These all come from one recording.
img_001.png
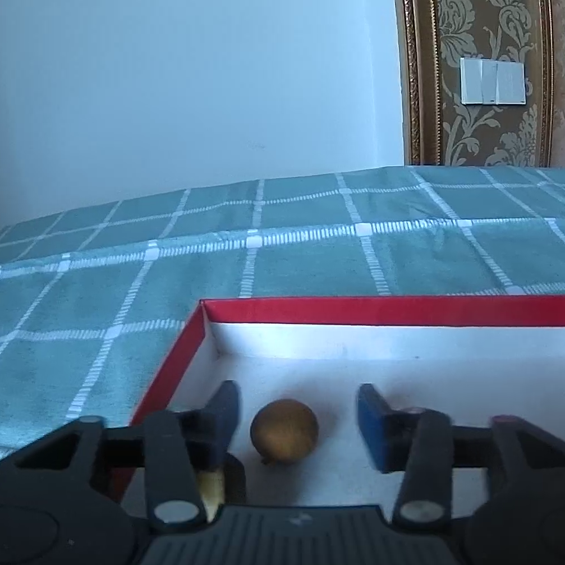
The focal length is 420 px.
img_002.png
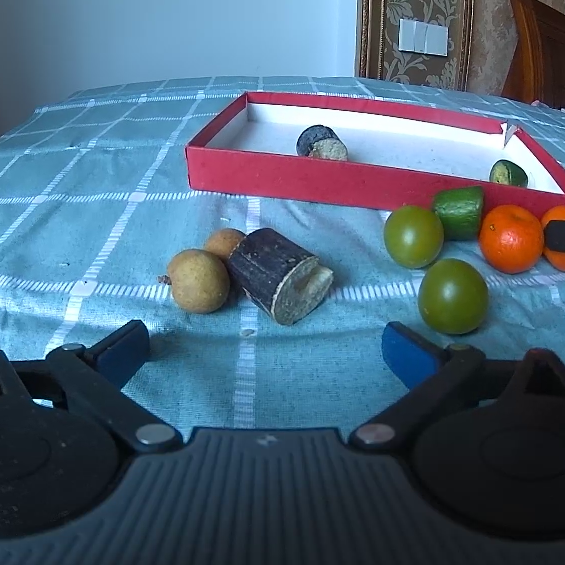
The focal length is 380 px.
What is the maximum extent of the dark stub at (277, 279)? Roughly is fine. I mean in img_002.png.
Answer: I'd put the dark stub at (277, 279) at 5 centimetres.
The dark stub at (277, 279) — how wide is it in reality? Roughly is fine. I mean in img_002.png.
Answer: 3 centimetres or so.
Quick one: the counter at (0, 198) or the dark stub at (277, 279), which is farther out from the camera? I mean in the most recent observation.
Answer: I think the counter.
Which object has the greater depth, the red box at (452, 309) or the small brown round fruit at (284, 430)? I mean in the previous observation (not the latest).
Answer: The farther one is the red box.
